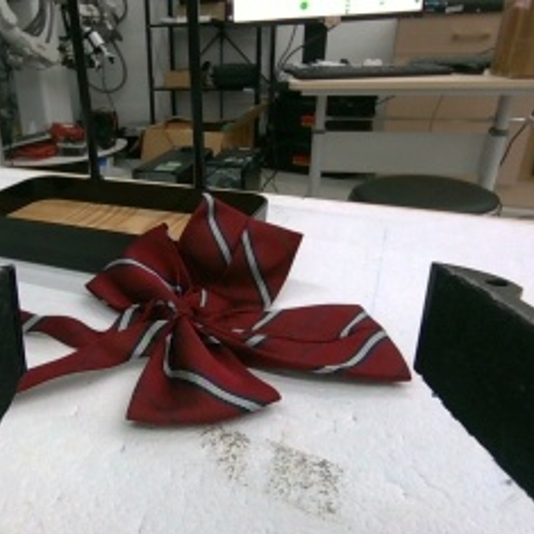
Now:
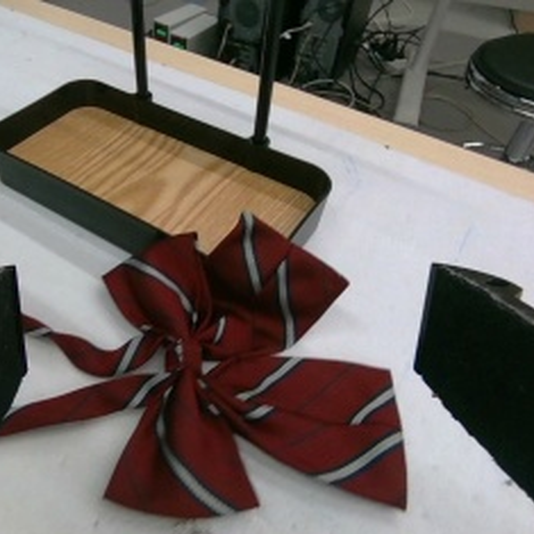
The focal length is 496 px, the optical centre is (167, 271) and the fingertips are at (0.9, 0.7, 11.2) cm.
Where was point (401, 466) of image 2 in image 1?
[393, 349]
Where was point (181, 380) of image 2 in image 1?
[179, 324]
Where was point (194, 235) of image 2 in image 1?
[165, 225]
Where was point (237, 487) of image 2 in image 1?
[256, 386]
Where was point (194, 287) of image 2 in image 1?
[172, 268]
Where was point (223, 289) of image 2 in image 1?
[198, 267]
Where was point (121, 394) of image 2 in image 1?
[125, 344]
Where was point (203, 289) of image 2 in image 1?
[181, 268]
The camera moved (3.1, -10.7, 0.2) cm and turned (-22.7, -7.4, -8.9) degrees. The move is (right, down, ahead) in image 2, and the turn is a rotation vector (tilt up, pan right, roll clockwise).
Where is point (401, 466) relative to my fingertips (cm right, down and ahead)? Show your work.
In image 1: (393, 349)
Lens distortion: small
Corrected for the turn = (393, 349) rotated by (22.7, 7.4, 8.9) degrees = (476, 191)
Disparity in y = 191 - 466 = -275 px
Pixels from centre = 191 - 271 = -80 px
Depth = (focal length · move down - pixels from centre · move ahead) / disparity = (496 · (-10.7) - (-80) · 0.2) / (-275) = (-5307.2 - (-16)) / (-275) = -5291.2 / (-275) = 19.2 cm
Right of the camera = (x - centre x) · depth / focal length = (401 - 167) · 19.2 / 496 = 9.1 cm
Down from the camera = (y - centre y) · depth / focal length = (466 - 271) · 19.2 / 496 = 7.5 cm
From the fingertips = (right, down, depth) - fingertips = (9.1, 7.5, 19.2) - (0.9, 0.7, 11.2) = (8.2, 6.8, 8.0) cm
Between the fingers? no
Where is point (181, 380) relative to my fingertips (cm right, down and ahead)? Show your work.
In image 1: (179, 324)
Lens distortion: small
Corrected for the turn = (179, 324) rotated by (22.7, 7.4, 8.9) degrees = (253, 130)
Disparity in y = 130 - 380 = -250 px
Pixels from centre = 130 - 271 = -141 px
Depth = (focal length · move down - pixels from centre · move ahead) / disparity = (496 · (-10.7) - (-141) · 0.2) / (-250) = (-5307.2 - (-28.2)) / (-250) = -5279 / (-250) = 21.1 cm
Right of the camera = (x - centre x) · depth / focal length = (181 - 167) · 21.1 / 496 = 0.6 cm
Down from the camera = (y - centre y) · depth / focal length = (380 - 271) · 21.1 / 496 = 4.6 cm
From the fingertips = (right, down, depth) - fingertips = (0.6, 4.6, 21.1) - (0.9, 0.7, 11.2) = (-0.3, 3.9, 9.9) cm
Between the fingers? no
